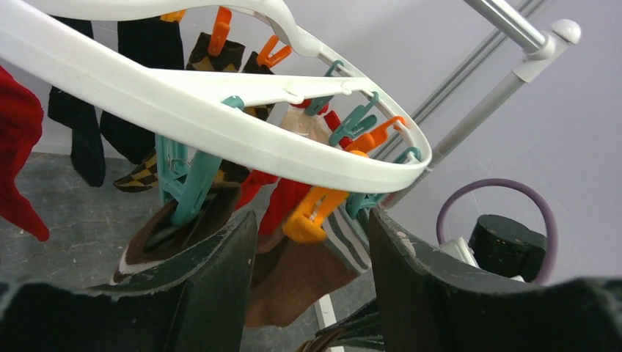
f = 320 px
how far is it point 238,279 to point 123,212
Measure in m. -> around 0.528m
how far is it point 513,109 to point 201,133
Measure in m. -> around 0.817m
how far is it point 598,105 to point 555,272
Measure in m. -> around 0.345m
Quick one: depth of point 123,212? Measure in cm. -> around 54.1cm
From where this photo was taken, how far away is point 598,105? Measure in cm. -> around 61.6cm
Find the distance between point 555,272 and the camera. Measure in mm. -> around 650mm
